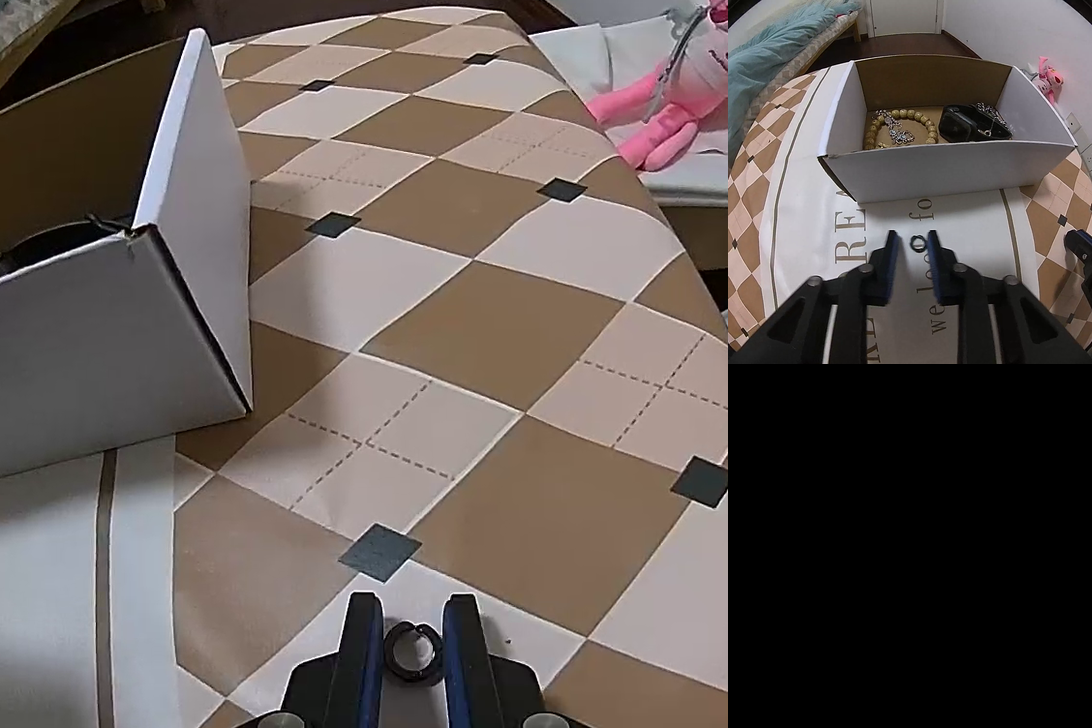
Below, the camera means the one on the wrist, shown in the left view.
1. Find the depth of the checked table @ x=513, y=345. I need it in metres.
0.16 m
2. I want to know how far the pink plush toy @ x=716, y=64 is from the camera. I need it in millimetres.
573 mm
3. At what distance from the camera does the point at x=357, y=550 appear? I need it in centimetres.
14 cm
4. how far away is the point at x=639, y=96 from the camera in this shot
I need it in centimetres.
65 cm
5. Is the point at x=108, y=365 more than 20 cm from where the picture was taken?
no
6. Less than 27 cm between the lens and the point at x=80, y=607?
yes
